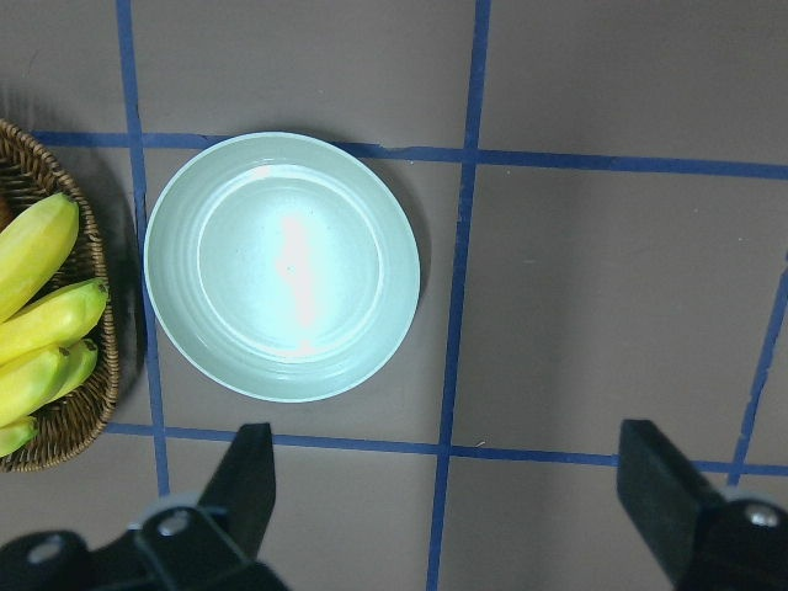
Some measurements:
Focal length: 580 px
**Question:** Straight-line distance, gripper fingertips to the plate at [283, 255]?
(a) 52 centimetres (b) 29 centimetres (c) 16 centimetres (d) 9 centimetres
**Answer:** b

